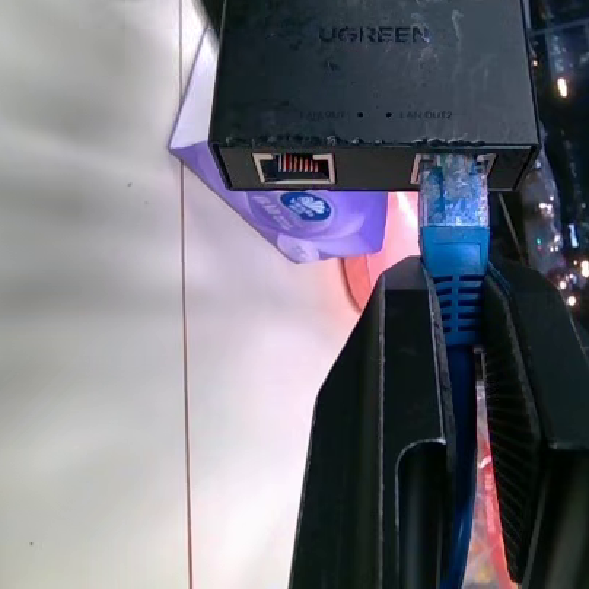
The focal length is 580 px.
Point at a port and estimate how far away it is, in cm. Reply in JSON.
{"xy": [292, 166], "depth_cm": 9.8}
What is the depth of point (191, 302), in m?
0.31
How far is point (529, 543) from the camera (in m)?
0.06
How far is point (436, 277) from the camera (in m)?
0.10
